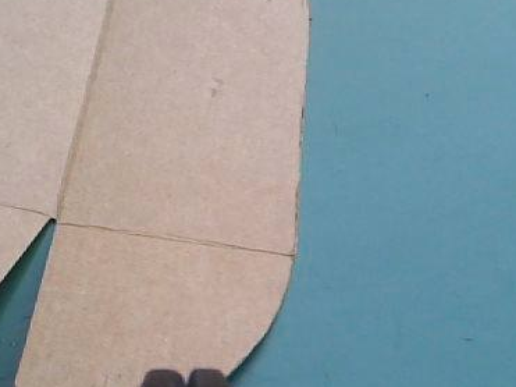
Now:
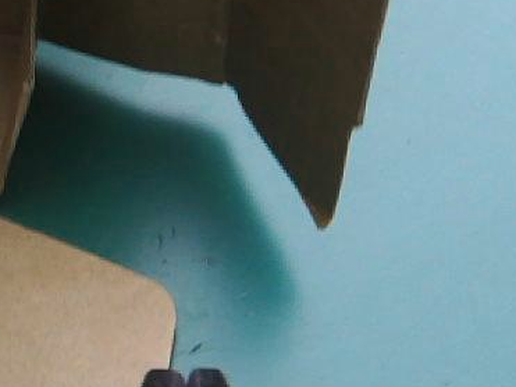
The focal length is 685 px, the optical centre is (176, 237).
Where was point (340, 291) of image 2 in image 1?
[356, 242]
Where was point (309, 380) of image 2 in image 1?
[322, 334]
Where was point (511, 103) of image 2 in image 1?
out of view
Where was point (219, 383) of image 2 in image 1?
on the gripper
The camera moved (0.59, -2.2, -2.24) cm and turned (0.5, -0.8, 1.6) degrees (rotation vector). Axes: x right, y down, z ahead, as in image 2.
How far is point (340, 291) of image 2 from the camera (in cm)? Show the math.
In image 1: (356, 242)
Lens distortion: small
Corrected for the turn = (356, 242) rotated by (-0.5, 0.8, -1.6) degrees = (366, 243)
Disparity in y = 243 - 291 = -48 px
Pixels from centre = 243 - 237 = 6 px
Depth = (focal length * move down - pixels from centre * move ahead) / disparity = (685 * (-2.2) - 6 * (-2.24)) / (-48) = (-1507 - (-13.44)) / (-48) = -1493.56 / (-48) = 31.1 cm
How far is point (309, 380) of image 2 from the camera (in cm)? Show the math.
In image 1: (322, 334)
Lens distortion: small
Corrected for the turn = (322, 334) rotated by (-0.5, 0.8, -1.6) degrees = (335, 336)
Disparity in y = 336 - 380 = -44 px
Pixels from centre = 336 - 237 = 99 px
Depth = (focal length * move down - pixels from centre * move ahead) / disparity = (685 * (-2.2) - 99 * (-2.24)) / (-44) = (-1507 - (-221.76)) / (-44) = -1285.24 / (-44) = 29.2 cm
